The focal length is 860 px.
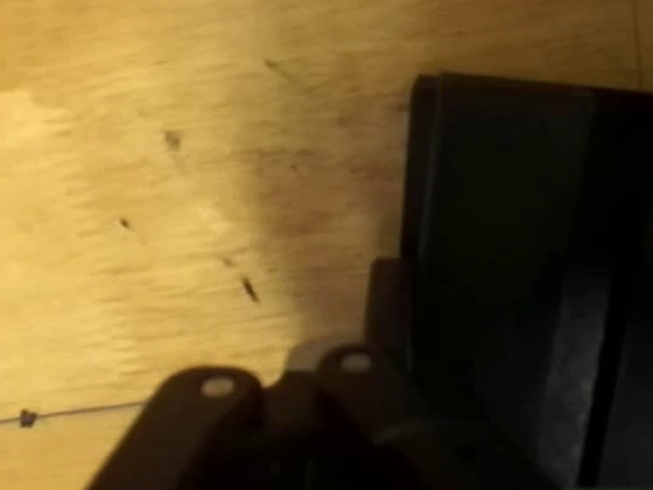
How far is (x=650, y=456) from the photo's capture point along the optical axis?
0.490 ft

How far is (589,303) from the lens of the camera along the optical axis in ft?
0.483

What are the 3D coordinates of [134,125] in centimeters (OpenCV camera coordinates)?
(-4.0, -2.5, 18.3)

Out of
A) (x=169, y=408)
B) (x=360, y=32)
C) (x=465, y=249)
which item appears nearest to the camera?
(x=169, y=408)

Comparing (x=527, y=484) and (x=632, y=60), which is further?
(x=632, y=60)

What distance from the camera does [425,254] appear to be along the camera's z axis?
0.145 meters

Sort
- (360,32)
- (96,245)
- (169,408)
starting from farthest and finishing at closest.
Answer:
(96,245) → (360,32) → (169,408)

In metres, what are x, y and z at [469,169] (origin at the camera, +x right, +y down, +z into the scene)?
(0.024, -0.013, 0.140)

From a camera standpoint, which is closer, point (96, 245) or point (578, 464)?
point (578, 464)

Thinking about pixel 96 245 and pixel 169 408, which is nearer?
pixel 169 408

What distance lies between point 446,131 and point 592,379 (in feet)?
0.172

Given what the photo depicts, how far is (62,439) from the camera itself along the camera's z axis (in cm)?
21.7

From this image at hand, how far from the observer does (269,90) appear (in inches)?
6.91

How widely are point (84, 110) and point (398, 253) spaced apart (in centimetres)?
7.2

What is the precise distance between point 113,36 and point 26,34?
0.059 feet

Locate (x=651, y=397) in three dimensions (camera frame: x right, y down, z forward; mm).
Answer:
(57, 27, 146)

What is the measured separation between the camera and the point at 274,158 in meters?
0.181

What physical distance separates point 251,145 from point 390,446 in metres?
0.096

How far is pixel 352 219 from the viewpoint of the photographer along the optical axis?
0.602ft

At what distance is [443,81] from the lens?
141 millimetres

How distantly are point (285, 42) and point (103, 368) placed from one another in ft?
0.291

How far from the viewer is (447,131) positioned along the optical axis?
13.9cm

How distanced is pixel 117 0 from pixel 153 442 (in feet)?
0.332
